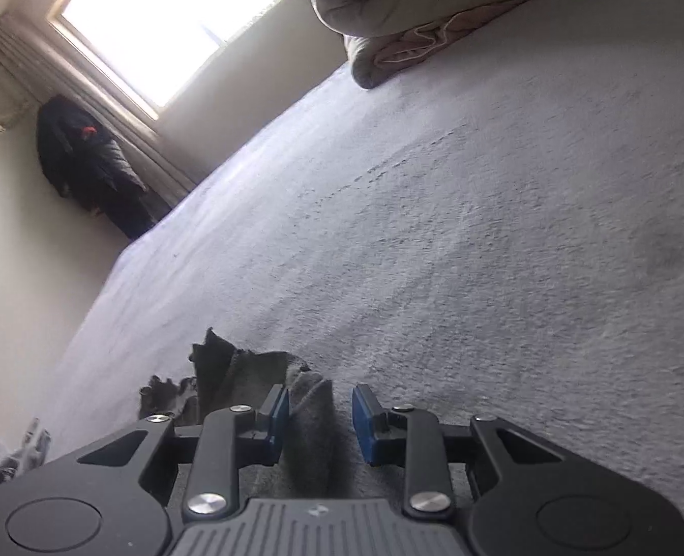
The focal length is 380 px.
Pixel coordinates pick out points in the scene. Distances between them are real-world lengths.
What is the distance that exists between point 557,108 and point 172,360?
412 mm

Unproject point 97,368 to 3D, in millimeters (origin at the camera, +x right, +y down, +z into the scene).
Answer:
(-470, 170, 606)

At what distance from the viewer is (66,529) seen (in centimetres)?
3.7

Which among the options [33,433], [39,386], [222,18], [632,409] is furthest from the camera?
[222,18]

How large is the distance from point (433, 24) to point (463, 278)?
20.83 inches

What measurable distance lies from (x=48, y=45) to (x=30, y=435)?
2.57 m

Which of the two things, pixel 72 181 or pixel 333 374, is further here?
pixel 72 181

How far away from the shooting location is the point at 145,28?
6.197 feet

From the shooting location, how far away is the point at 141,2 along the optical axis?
5.780ft

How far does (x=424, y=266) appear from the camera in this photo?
0.650 ft

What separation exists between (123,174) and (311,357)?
7.796 ft

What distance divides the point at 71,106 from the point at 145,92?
1.789 feet

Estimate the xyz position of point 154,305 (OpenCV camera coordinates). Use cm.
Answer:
(-31.6, 4.4, 58.4)

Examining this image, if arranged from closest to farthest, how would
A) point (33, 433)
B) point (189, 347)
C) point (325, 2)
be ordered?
point (189, 347) → point (325, 2) → point (33, 433)

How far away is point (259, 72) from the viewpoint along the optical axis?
2.07m

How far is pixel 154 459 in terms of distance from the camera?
6.4cm

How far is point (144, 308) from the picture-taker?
63.2 centimetres

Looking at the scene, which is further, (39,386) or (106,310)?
(39,386)

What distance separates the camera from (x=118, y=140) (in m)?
2.06

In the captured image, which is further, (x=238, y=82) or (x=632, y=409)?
(x=238, y=82)

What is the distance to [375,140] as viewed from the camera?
15.24 inches

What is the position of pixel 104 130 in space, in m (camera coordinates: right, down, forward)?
(-1.511, -0.984, 1.966)

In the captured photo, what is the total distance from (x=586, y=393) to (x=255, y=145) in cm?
113.4
